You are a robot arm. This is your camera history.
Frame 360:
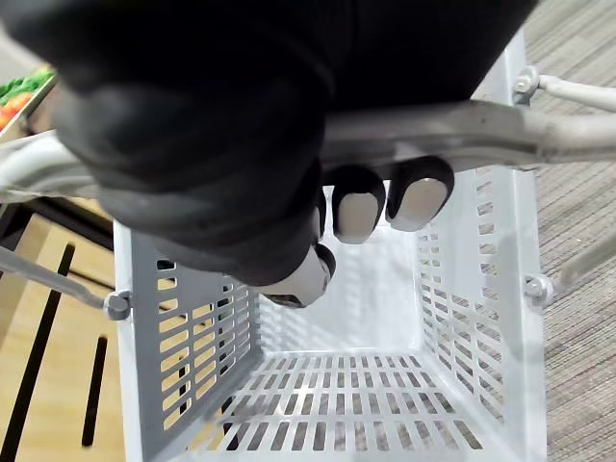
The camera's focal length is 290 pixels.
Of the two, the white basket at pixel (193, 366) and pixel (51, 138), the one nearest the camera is pixel (51, 138).
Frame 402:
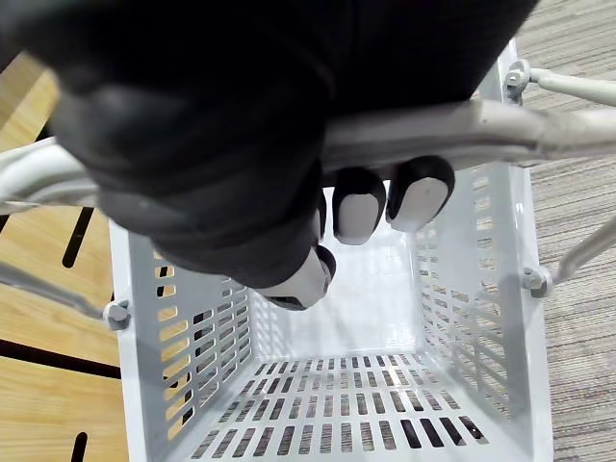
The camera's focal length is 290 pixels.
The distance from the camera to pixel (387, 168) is 0.085 m.
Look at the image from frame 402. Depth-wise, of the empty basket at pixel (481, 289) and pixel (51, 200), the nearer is pixel (51, 200).
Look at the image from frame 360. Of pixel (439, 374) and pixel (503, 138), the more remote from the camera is pixel (439, 374).
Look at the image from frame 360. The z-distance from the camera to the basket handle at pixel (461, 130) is 0.067 m.
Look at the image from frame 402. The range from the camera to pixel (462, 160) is 0.077 m.
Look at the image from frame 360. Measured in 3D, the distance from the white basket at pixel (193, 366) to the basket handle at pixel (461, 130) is 0.257 m.
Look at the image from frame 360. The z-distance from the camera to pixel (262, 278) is 0.081 m.
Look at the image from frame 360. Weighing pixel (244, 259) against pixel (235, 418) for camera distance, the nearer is pixel (244, 259).
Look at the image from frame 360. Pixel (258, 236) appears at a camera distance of 0.064 m.
